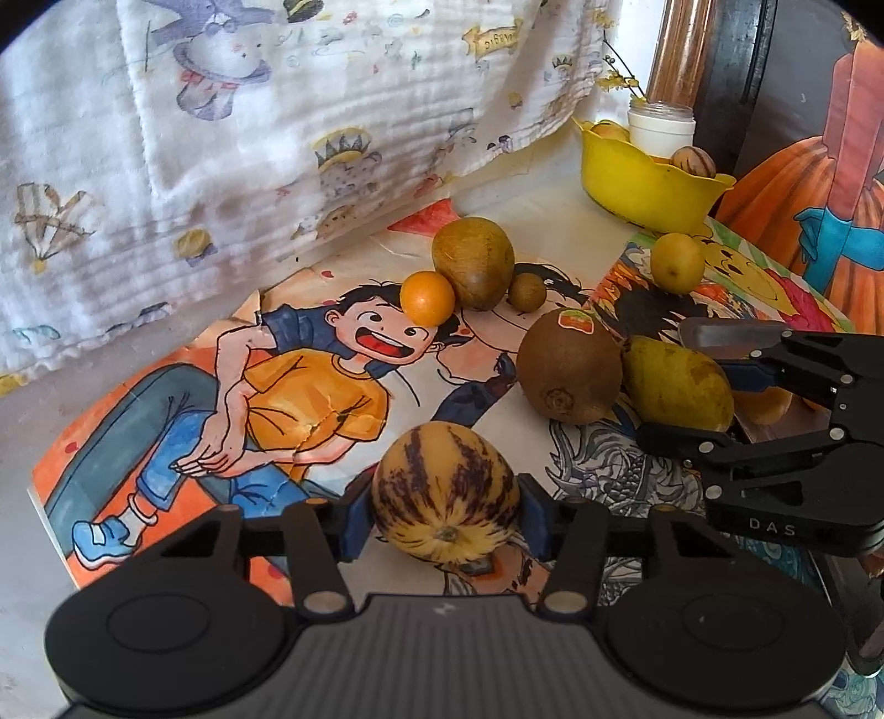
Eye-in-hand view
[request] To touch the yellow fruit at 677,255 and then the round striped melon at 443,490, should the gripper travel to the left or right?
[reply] left
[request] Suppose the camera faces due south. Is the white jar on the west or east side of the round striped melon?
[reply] west
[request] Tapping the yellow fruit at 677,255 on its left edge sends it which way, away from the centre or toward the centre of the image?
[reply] away from the centre
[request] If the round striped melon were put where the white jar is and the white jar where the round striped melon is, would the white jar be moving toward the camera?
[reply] yes
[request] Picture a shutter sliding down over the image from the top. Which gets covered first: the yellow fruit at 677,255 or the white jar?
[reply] the white jar
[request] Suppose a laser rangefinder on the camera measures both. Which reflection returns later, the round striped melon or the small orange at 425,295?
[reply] the small orange
